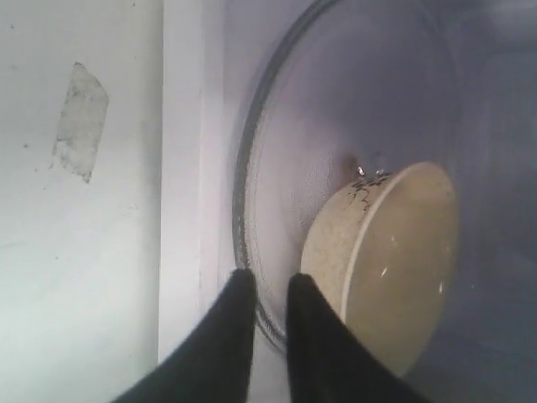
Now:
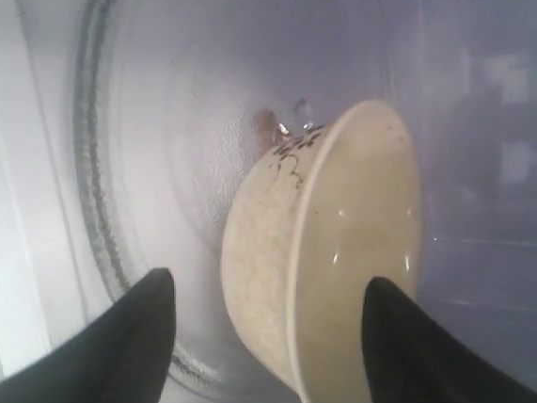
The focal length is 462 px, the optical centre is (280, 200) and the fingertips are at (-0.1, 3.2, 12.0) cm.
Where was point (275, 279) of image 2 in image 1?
[340, 265]
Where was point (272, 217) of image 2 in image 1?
[344, 225]
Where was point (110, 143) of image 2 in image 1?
[254, 162]
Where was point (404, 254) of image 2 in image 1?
[439, 281]
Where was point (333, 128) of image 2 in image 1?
[396, 176]
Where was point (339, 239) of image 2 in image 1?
[388, 258]
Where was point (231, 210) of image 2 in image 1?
[316, 218]
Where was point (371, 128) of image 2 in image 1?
[425, 181]
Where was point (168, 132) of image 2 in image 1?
[285, 159]
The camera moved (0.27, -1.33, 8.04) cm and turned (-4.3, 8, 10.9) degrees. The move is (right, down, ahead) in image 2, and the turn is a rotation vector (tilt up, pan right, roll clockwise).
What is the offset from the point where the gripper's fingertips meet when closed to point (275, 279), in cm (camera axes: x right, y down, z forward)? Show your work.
Same point in image 1: (340, 265)
Lens distortion: small
Without the rotation = (340, 265) rotated by (4.3, -8, -10.9) degrees = (283, 223)
Disparity in y = 223 - 279 = -56 px
Pixels from centre = 223 - 200 = 23 px
Depth = (focal length * move down - pixels from centre * move ahead) / disparity = (462 * (-1.33) - 23 * 8.04) / (-56) = (-614.46 - 184.92) / (-56) = -799.38 / (-56) = 14.3 cm
Right of the camera = (x - centre x) * depth / focal length = (275 - 280) * 14.3 / 462 = -0.2 cm
Down from the camera = (y - centre y) * depth / focal length = (279 - 200) * 14.3 / 462 = 2.4 cm
From the fingertips = (right, down, depth) - fingertips = (-0.2, 2.4, 14.3) - (-0.1, 3.2, 12.0) = (-0.1, -0.8, 2.3) cm
Is that point where the fingertips would close? no
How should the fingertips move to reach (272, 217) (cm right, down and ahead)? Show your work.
Same point in image 1: (344, 225)
Lens distortion: small
Without the rotation = (344, 225) rotated by (4.3, -8, -10.9) degrees = (280, 184)
Disparity in y = 184 - 217 = -33 px
Pixels from centre = 184 - 200 = -16 px
Depth = (focal length * move down - pixels from centre * move ahead) / disparity = (462 * (-1.33) - (-16) * 8.04) / (-33) = (-614.46 - (-128.64)) / (-33) = -485.82 / (-33) = 14.7 cm
Right of the camera = (x - centre x) * depth / focal length = (272 - 280) * 14.7 / 462 = -0.3 cm
Down from the camera = (y - centre y) * depth / focal length = (217 - 200) * 14.7 / 462 = 0.5 cm
From the fingertips = (right, down, depth) - fingertips = (-0.3, 0.5, 14.7) - (-0.1, 3.2, 12.0) = (-0.2, -2.7, 2.7) cm
Is that point where the fingertips would close? no
